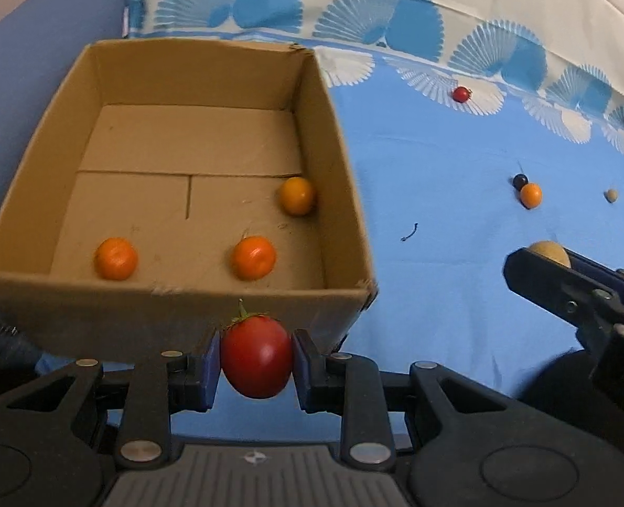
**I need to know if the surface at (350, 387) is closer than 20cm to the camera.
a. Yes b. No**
a.

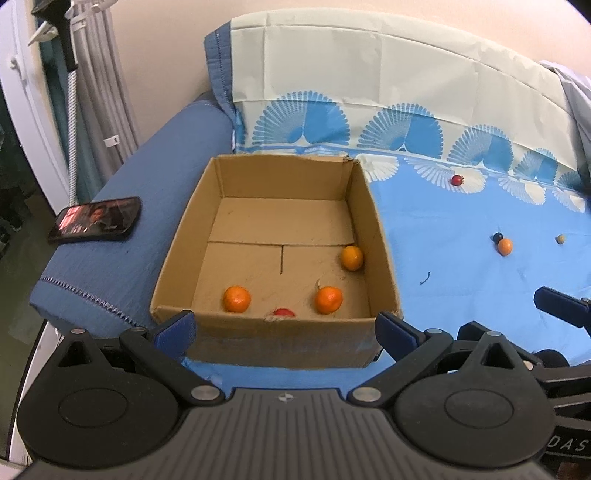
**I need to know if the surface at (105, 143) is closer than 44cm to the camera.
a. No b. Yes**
a.

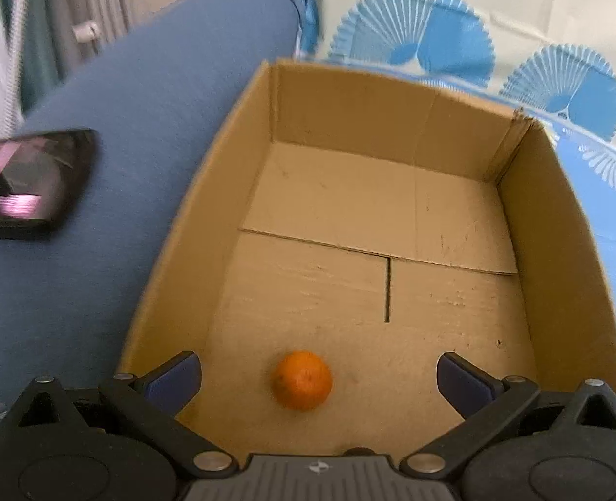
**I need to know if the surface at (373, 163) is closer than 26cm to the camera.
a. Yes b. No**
b.

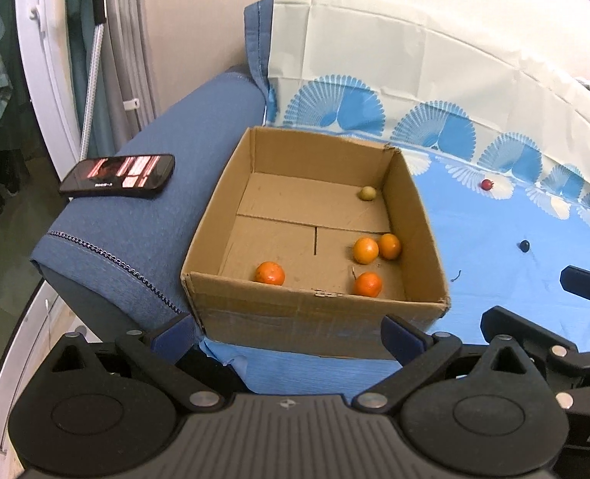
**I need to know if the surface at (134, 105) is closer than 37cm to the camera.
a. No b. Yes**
a.

